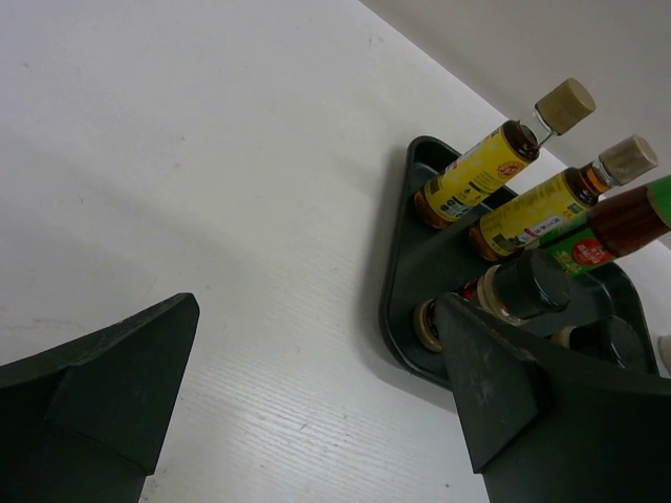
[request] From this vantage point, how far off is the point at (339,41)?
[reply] 43.4 centimeters or so.
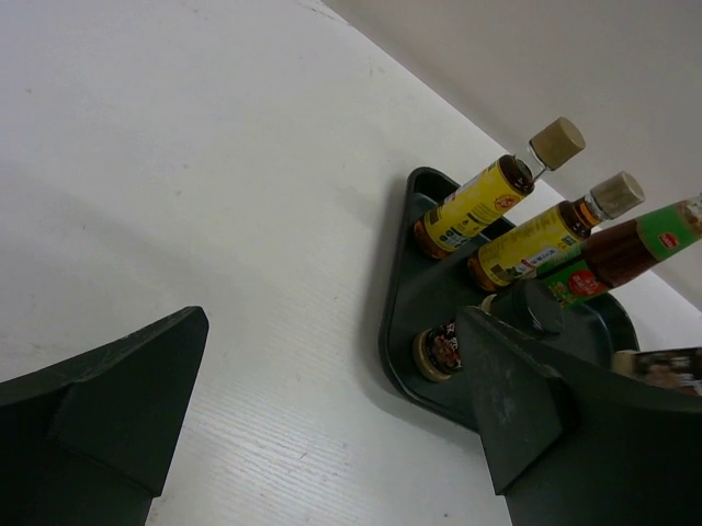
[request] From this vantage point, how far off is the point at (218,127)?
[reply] 32.9 centimeters or so.
